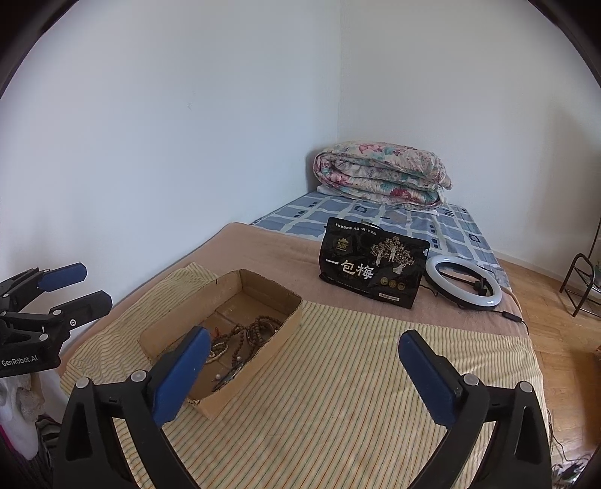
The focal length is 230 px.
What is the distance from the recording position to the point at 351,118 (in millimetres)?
1397

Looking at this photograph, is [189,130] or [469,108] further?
[469,108]

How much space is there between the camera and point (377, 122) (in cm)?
134.1

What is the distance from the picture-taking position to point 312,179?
1.33 meters

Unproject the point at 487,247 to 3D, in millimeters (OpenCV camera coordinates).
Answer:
(824, -63, 787)

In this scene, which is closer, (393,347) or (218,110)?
(393,347)

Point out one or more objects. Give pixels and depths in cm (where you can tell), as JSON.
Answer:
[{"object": "white ring light", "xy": [464, 282]}, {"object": "yellow striped cloth", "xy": [357, 376], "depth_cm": 32.7}]

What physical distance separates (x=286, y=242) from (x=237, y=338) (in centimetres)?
38.6

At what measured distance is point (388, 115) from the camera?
1284mm

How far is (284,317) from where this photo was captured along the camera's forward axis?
437mm

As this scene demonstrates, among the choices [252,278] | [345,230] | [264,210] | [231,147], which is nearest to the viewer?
[252,278]

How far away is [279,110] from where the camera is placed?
2.770ft

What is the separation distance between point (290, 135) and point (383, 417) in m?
1.10

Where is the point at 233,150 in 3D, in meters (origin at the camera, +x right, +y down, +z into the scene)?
(-0.235, -0.378, 0.699)

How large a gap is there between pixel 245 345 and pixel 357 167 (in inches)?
41.60

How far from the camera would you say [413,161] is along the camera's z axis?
96.6 centimetres

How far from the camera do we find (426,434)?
0.740 feet

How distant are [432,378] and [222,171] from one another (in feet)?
2.53
